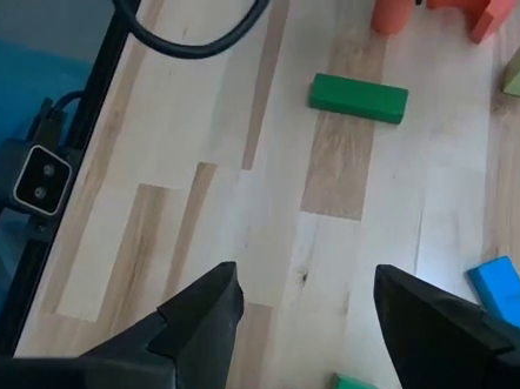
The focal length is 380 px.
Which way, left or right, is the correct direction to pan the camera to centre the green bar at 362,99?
Right
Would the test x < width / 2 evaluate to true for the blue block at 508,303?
No
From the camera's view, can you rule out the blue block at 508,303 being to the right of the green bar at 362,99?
No
